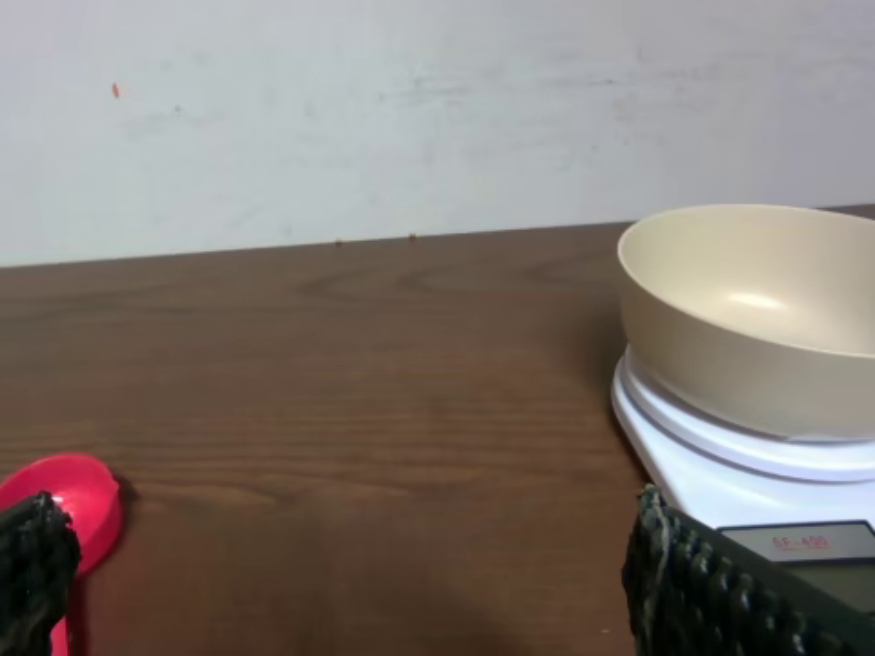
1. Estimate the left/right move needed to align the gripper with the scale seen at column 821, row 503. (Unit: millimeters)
211 millimeters right.
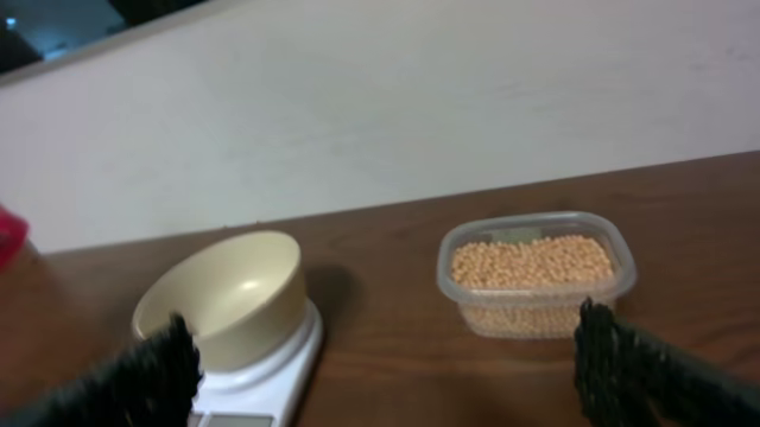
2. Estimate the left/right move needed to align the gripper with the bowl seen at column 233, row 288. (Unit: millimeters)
173 millimeters left.
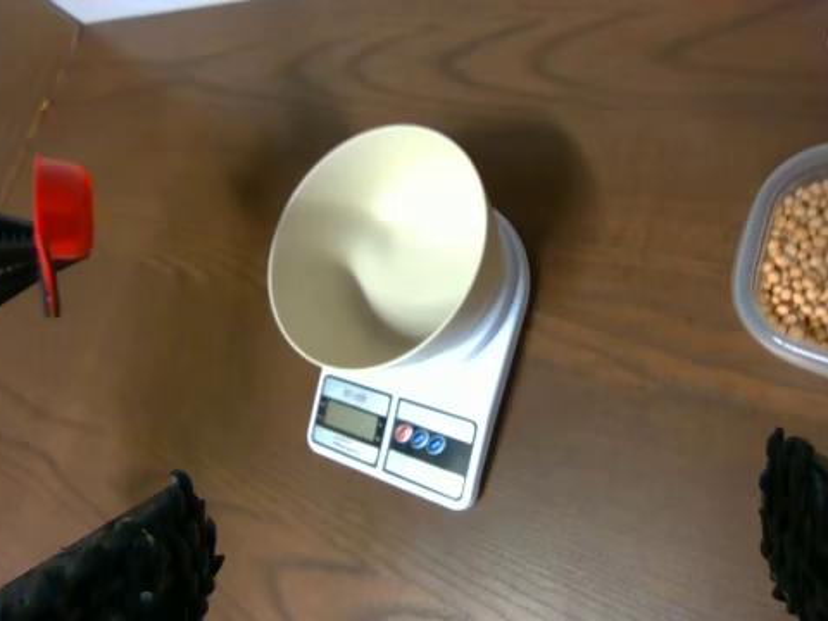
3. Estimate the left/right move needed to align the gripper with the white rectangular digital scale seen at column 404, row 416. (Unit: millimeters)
47 millimeters left.
